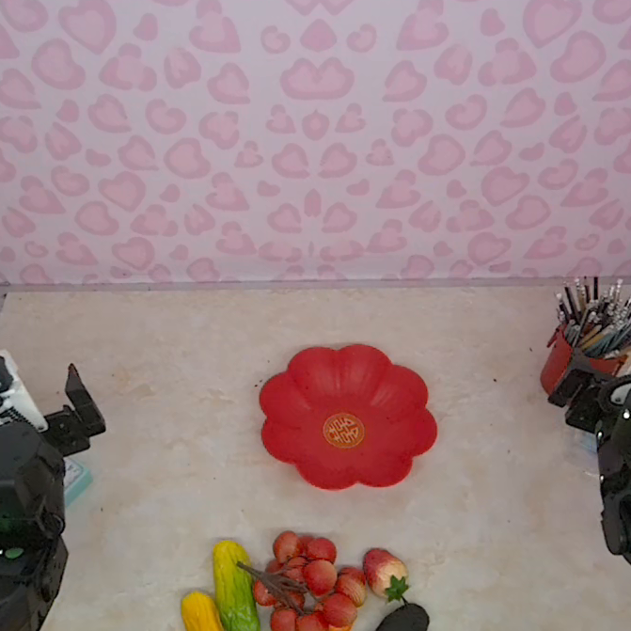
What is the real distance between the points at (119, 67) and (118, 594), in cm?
70.4
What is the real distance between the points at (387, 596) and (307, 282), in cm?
58.6
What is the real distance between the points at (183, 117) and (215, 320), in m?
0.334
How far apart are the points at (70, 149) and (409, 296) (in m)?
0.603
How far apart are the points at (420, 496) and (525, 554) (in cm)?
15.2
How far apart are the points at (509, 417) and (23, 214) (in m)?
0.841
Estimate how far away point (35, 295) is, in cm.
123.0
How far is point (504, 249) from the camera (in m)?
1.221
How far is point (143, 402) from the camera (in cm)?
108.5
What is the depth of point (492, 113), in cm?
102.3
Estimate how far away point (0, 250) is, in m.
1.214
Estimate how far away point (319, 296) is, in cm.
122.3
